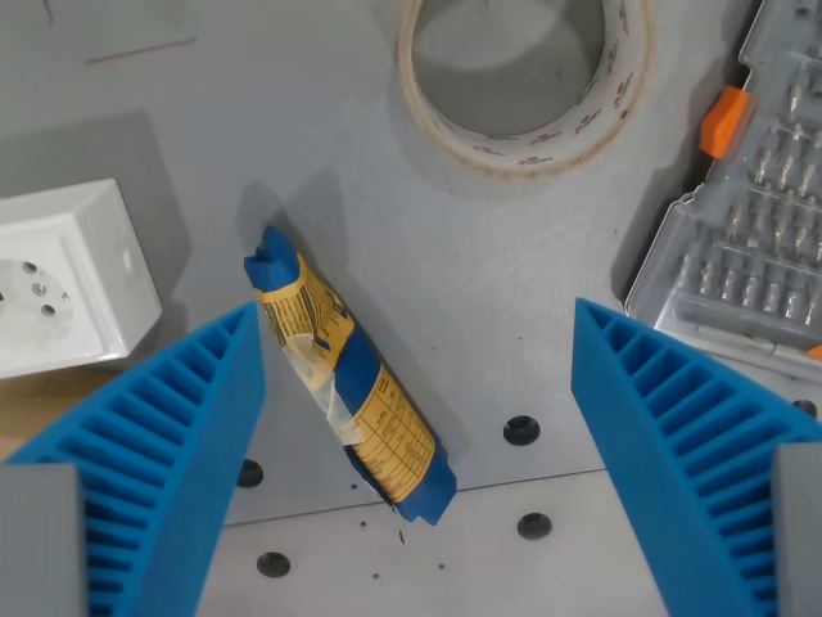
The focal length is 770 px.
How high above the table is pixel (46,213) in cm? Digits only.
4

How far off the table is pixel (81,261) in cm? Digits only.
5

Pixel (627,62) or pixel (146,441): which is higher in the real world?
pixel (146,441)

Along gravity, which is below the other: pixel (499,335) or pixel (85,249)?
pixel (499,335)

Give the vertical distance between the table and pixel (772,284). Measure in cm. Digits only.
2

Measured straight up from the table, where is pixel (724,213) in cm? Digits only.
2

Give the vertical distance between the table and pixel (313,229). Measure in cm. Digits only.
0

